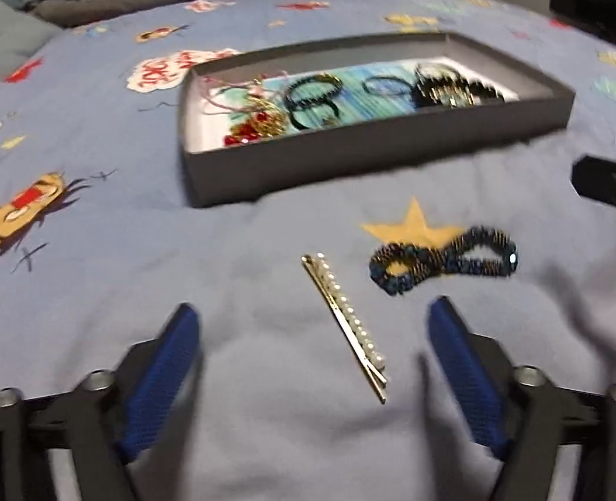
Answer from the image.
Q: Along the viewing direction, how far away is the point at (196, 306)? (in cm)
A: It's 14.0 centimetres away.
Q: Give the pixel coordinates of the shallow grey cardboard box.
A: (374, 166)
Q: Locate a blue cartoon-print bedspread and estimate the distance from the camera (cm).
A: (257, 459), 10.5 centimetres
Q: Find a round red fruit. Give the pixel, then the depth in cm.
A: There isn't a round red fruit in this view.
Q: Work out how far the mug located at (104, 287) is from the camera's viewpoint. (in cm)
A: There isn't a mug in this view.
